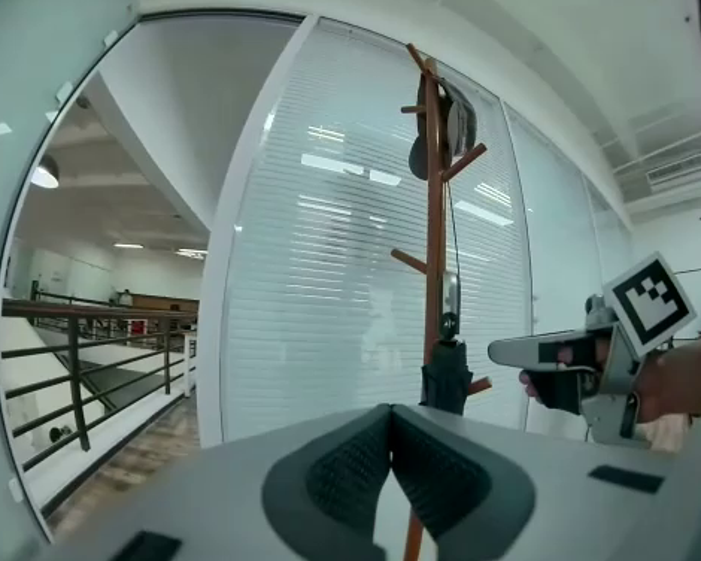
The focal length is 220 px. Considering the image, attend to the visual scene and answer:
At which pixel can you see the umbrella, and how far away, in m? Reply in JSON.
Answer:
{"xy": [445, 372], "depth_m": 0.258}

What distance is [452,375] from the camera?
25.5cm

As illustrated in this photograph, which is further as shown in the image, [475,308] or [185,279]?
[185,279]

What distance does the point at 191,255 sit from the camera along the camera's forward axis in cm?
300.4

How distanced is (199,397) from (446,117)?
785 millimetres

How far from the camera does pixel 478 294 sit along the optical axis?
67.9 centimetres

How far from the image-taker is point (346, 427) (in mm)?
81

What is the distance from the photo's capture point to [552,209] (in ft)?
2.984

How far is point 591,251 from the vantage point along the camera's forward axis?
3.343ft

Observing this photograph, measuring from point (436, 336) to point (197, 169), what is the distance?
3121mm

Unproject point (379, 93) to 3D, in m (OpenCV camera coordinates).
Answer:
(0.086, -0.708, 0.711)

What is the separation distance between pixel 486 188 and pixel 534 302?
1.694 feet

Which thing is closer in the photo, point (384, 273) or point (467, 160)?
point (467, 160)

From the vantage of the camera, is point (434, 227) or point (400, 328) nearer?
point (434, 227)

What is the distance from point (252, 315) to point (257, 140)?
0.456m

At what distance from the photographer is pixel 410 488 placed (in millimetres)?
76

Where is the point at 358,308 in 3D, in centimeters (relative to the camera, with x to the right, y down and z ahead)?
(2.0, 7.0, 57.0)

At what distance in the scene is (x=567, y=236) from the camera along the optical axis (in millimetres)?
921
